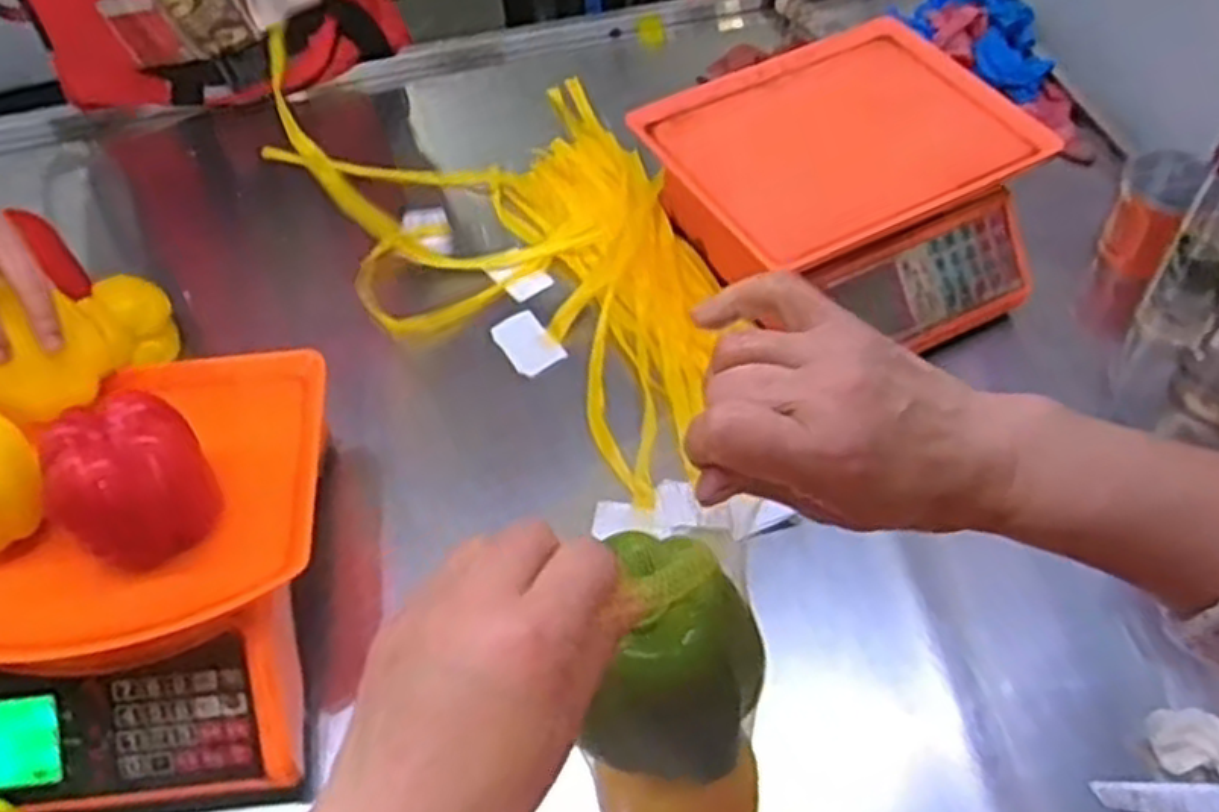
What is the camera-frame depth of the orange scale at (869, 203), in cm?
90.9
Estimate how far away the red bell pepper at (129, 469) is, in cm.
61.9
